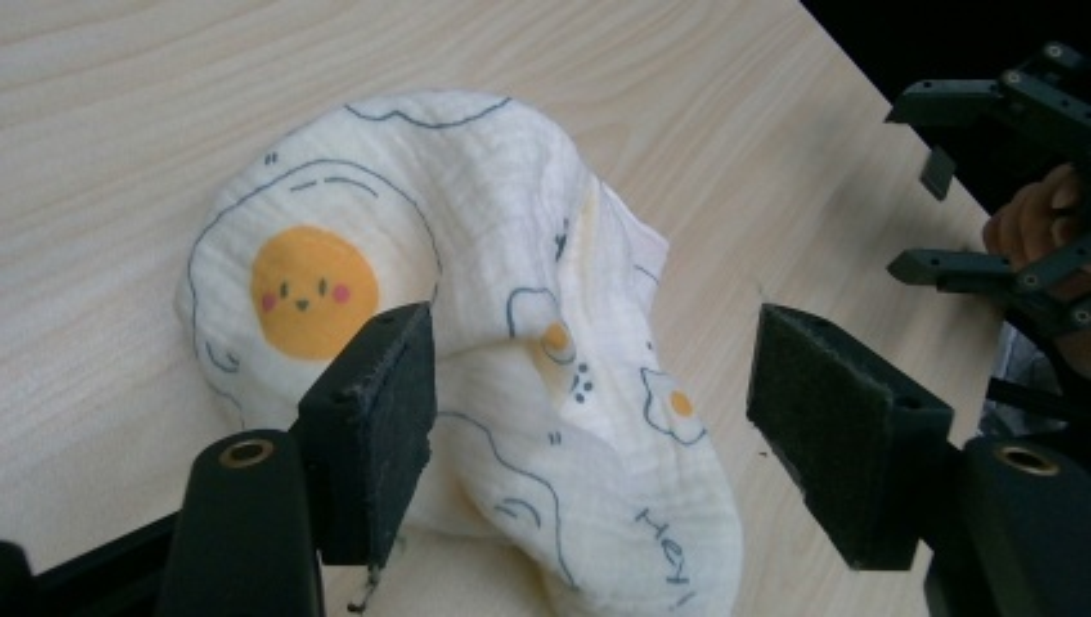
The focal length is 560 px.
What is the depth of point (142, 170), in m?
0.161
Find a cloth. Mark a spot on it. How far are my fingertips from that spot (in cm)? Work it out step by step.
Where the fingertips would meet: at (593, 345), depth: about 11.4 cm
Cloth: at (430, 199), depth: about 15.2 cm
Forward = object depth - fingertip depth = 15.2 - 11.4 = 3.8 cm
Right of the fingertips: about -4.1 cm
Down from the fingertips: about -3.7 cm
Straight-line distance = sqrt(forward^2 + right^2 + down^2) = sqrt(3.8^2 + (-4.1)^2 + (-3.7)^2) = 6.7 cm
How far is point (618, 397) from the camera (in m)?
0.185
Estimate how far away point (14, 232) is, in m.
0.143
